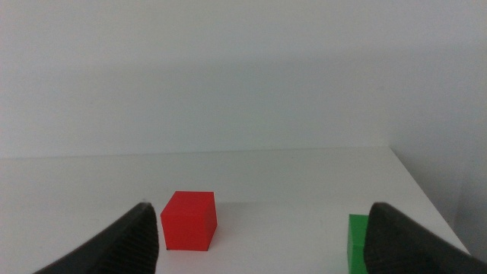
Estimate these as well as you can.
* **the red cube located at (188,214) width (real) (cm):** 6.8
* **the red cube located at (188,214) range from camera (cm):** 38.7
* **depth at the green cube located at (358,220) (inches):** 13.7
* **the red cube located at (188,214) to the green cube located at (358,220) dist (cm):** 18.2
